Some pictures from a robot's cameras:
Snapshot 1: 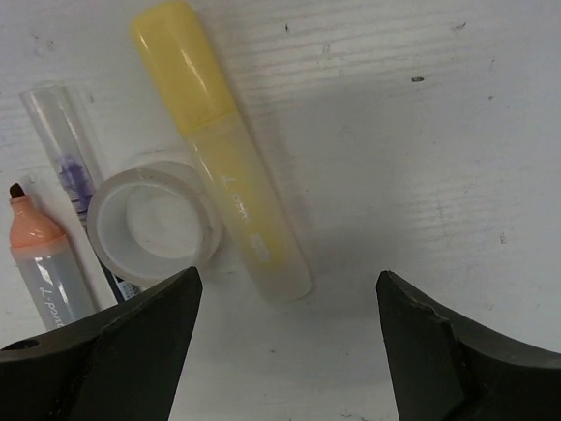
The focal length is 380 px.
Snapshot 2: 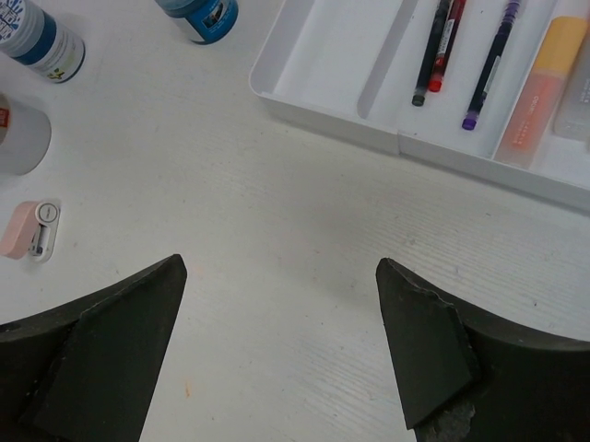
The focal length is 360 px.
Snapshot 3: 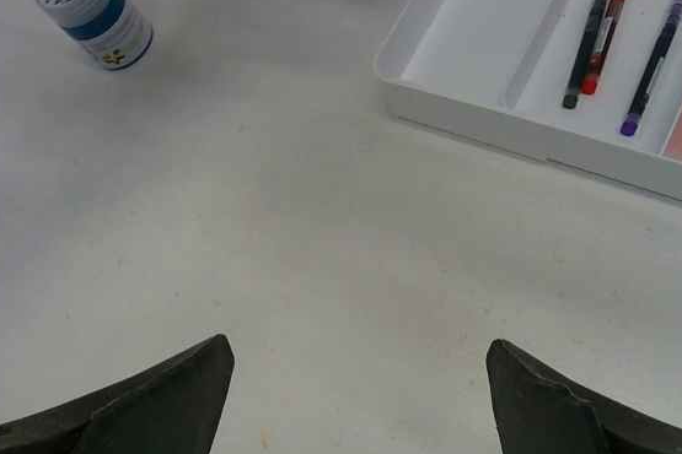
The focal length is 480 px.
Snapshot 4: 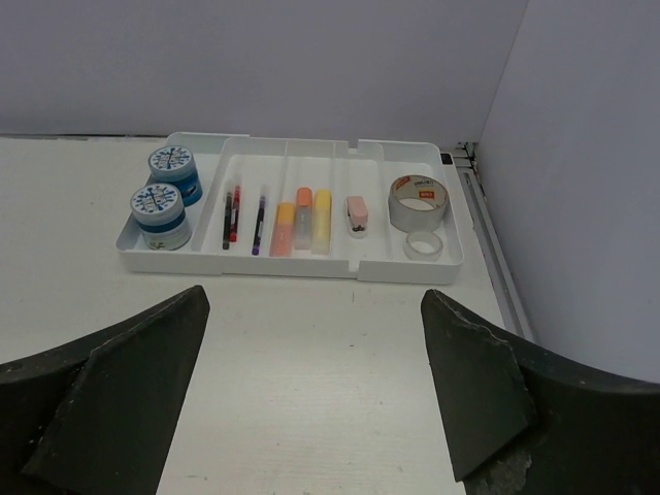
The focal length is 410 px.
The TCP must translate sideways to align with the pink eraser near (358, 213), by 43 millimetres right.
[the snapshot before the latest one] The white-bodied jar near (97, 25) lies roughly 442 millimetres from the fingertips.
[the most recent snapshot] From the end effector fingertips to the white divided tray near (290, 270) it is 382 millimetres.
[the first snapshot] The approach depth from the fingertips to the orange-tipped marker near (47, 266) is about 14 millimetres.
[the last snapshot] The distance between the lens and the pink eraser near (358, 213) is 564 millimetres.
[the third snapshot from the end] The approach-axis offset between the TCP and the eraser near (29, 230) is 147 millimetres.
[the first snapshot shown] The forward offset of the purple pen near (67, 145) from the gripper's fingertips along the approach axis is 49 millimetres.
